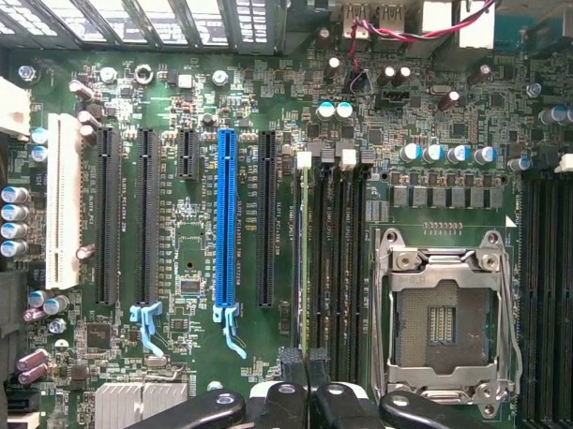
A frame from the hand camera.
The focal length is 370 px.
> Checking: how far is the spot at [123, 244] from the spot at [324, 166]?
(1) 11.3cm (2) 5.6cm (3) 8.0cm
(1) 11.3cm
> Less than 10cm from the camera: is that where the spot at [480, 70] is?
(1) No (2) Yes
(1) No
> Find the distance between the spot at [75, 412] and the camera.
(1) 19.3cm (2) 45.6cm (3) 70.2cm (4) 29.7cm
(1) 19.3cm
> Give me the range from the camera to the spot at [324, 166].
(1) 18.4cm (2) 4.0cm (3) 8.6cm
(1) 18.4cm
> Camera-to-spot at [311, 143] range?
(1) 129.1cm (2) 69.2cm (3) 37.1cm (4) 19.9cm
(4) 19.9cm
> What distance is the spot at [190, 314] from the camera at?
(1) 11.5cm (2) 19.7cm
(2) 19.7cm
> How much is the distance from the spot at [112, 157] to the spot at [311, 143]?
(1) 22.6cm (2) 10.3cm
(2) 10.3cm
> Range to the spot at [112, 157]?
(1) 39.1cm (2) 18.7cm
(2) 18.7cm
